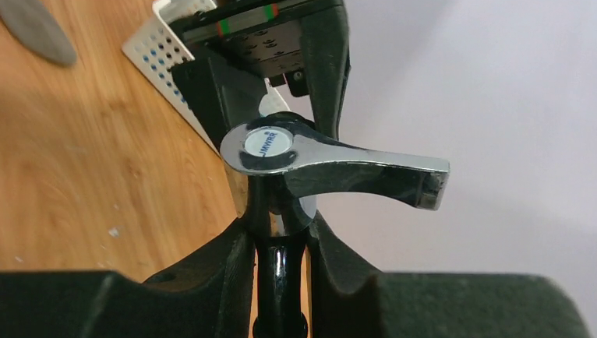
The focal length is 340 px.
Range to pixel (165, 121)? 18.9 in
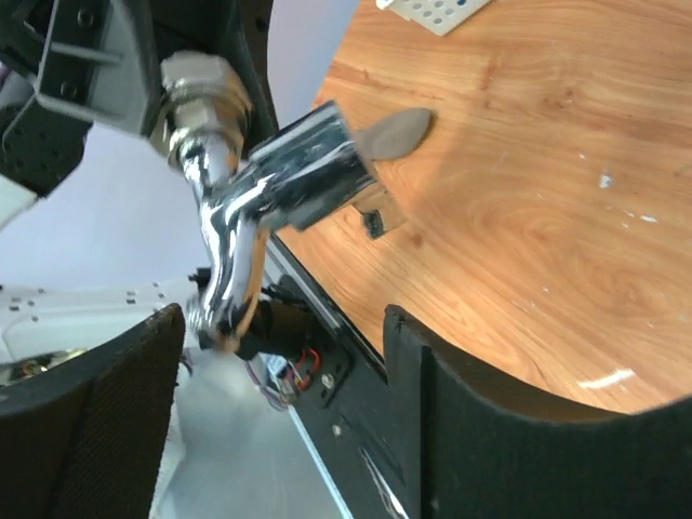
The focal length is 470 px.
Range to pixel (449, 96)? 19.1 in
